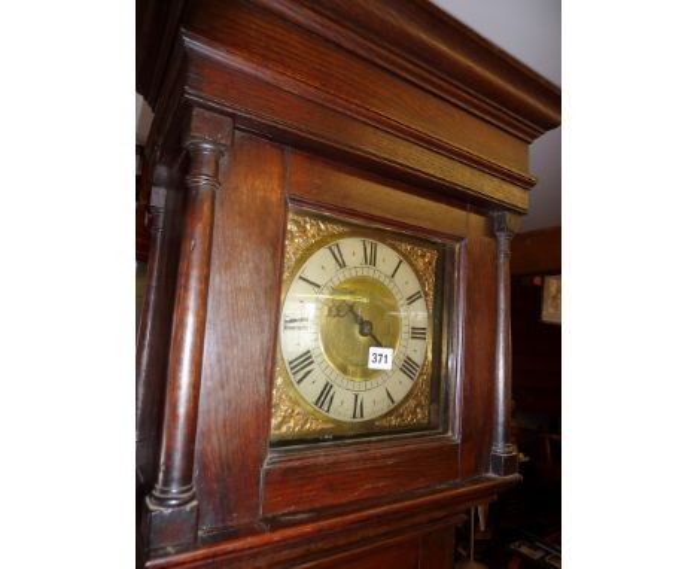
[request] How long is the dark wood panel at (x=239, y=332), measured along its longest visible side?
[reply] about 0.378 metres
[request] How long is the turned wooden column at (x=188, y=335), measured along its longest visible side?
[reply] about 0.394 metres
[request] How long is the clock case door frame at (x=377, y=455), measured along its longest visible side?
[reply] about 0.357 metres
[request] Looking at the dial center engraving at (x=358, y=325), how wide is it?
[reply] about 0.116 metres
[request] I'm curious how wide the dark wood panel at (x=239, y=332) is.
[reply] about 0.064 metres
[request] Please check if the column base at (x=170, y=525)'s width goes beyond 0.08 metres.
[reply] no
